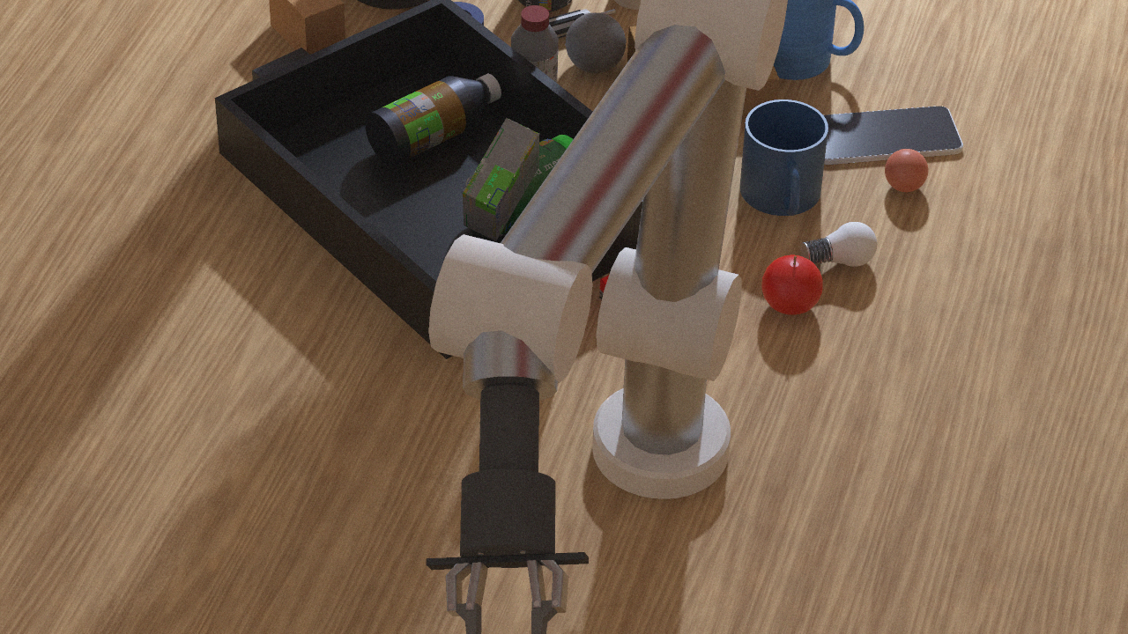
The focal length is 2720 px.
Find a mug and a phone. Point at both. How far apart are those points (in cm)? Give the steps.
Mug: at (783, 157), depth: about 279.3 cm
Phone: at (890, 134), depth: about 293.7 cm
Offset across the image: about 13.1 cm
Depth offset = 293.7 - 279.3 = 14.4 cm
Distance = sqrt(offset across the image^2 + depth offset^2) = sqrt(13.1^2 + 14.4^2) = 19.5 cm
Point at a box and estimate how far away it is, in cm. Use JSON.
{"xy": [500, 179], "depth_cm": 267.6}
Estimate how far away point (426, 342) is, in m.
2.697
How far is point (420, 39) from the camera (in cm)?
299.2
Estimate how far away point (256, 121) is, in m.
2.895
